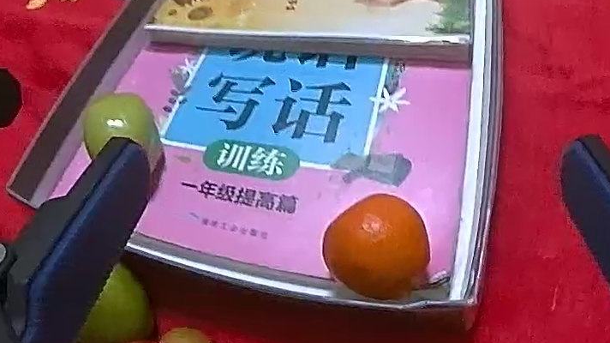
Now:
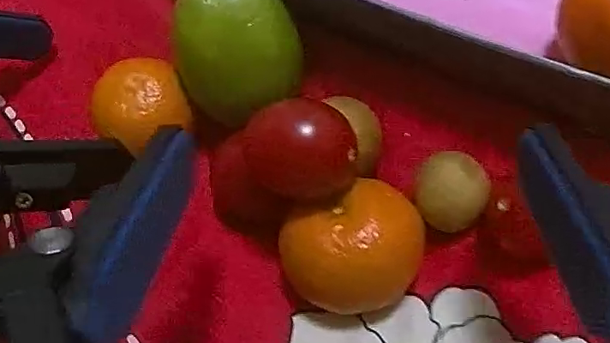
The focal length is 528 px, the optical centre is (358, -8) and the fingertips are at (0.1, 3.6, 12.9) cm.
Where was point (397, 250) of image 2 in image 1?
out of view
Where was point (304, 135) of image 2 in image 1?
out of view
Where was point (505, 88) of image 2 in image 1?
[301, 306]
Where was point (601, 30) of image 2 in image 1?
[349, 265]
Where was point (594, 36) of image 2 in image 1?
[346, 270]
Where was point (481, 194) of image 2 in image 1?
out of view
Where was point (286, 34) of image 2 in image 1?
[128, 291]
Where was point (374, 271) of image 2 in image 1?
out of view
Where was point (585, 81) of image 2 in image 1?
[346, 305]
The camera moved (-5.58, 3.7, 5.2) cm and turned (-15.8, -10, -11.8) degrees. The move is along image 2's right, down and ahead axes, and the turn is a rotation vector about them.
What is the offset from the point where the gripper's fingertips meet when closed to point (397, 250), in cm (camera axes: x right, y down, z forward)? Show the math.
Match in image 1: out of view, so can't triangulate
Depth by eye ≈ 12.7 cm
Right of the camera ≈ 1.0 cm
Down from the camera ≈ 6.8 cm
Offset = (right, down, depth) - fingertips = (1.0, 6.8, 12.7) - (0.1, 3.6, 12.9) = (0.9, 3.2, -0.2) cm
Between the fingers? no
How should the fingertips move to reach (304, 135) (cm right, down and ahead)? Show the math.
Match in image 1: out of view, so can't triangulate
Depth by eye ≈ 13.0 cm
Right of the camera = (x - centre x) × depth / focal length = (304 - 358) × 13.0 / 528 = -1.3 cm
Down from the camera = (y - centre y) × depth / focal length = (135 - (-8)) × 13.0 / 528 = 3.5 cm
Offset = (right, down, depth) - fingertips = (-1.3, 3.5, 13.0) - (0.1, 3.6, 12.9) = (-1.4, -0.1, 0.1) cm
Between the fingers? yes
